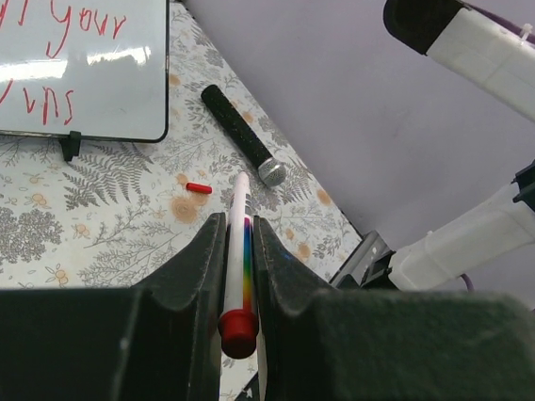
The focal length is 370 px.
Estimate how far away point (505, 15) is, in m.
0.588
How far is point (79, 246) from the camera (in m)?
0.423
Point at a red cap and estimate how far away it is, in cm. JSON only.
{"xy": [238, 326], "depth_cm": 8.7}
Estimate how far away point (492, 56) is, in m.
0.361
